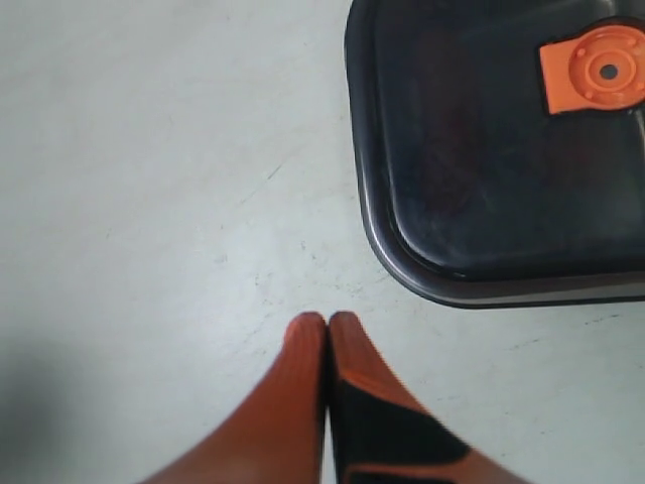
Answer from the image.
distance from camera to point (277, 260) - 29.5 centimetres
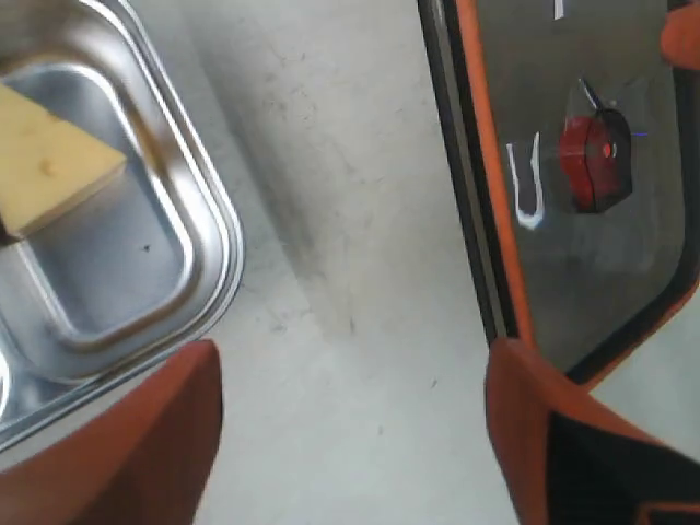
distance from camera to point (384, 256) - 29.6 centimetres
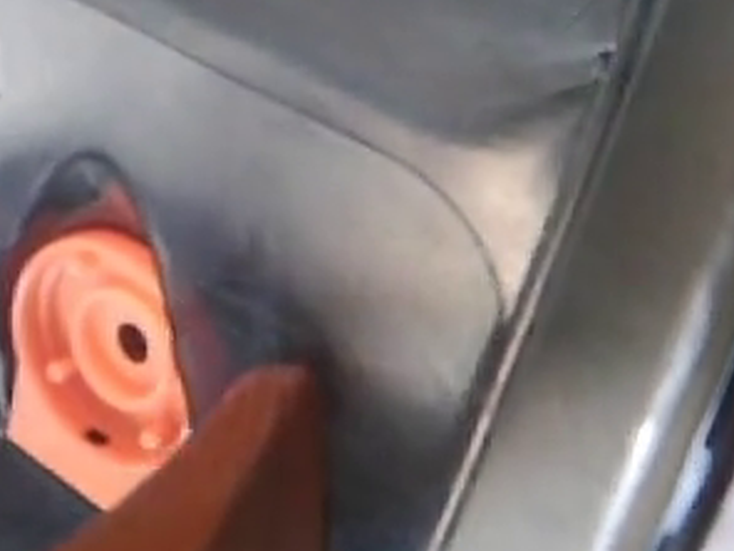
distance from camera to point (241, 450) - 10.1 centimetres
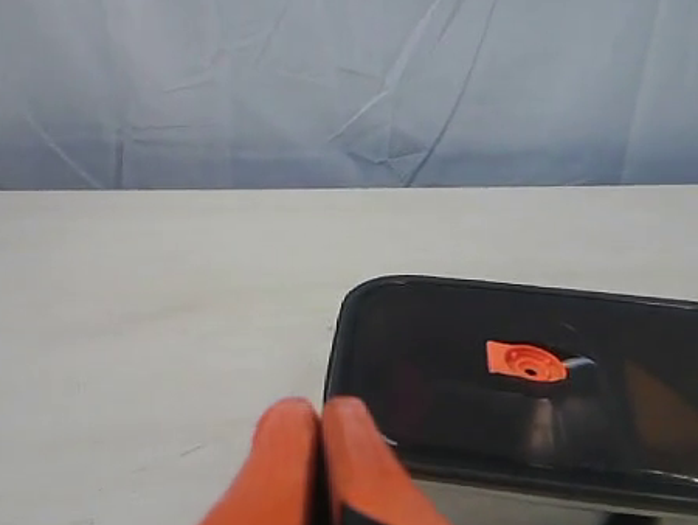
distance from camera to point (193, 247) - 58.5 centimetres
